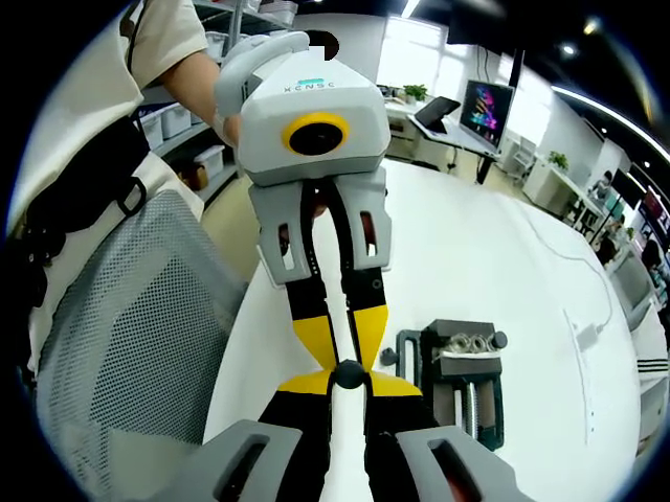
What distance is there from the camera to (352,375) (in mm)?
117

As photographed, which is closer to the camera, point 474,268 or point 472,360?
point 472,360

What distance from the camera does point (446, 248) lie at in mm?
346

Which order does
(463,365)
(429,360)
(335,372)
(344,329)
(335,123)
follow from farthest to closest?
1. (344,329)
2. (429,360)
3. (463,365)
4. (335,372)
5. (335,123)

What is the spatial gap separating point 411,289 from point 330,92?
257mm

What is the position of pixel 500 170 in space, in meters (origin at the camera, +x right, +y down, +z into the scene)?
(3.030, -1.819, 3.230)

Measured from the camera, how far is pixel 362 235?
4.96 inches

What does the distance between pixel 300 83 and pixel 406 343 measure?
0.25 m

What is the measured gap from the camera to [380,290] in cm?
12.8

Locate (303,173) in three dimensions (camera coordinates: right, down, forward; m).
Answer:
(-0.022, -0.050, 0.112)

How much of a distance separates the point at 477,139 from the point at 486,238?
504 mm

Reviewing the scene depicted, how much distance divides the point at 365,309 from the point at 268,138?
4.05 inches

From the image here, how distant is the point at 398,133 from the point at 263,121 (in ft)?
12.29

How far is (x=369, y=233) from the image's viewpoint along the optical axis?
13.0 cm

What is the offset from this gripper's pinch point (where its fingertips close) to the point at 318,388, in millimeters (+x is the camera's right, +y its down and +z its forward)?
(-15, -10, -43)

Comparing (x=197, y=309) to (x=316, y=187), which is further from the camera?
(x=197, y=309)

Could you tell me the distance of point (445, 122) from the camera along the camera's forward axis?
738mm

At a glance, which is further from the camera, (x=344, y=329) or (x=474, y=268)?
(x=474, y=268)

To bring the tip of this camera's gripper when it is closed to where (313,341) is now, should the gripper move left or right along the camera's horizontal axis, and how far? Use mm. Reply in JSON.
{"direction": "left", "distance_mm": 22}

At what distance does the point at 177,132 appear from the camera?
95.3 centimetres

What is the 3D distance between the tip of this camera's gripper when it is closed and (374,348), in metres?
0.02

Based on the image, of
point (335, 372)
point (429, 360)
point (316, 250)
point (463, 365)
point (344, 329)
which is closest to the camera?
point (335, 372)

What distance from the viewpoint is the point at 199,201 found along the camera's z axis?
23.3cm

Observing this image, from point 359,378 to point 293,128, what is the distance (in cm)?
13.0

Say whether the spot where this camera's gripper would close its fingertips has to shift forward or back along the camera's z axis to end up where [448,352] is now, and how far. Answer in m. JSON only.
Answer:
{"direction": "forward", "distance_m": 0.054}

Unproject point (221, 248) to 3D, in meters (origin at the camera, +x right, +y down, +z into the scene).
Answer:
(-0.824, -0.110, 1.324)

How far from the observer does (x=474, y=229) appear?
398 mm
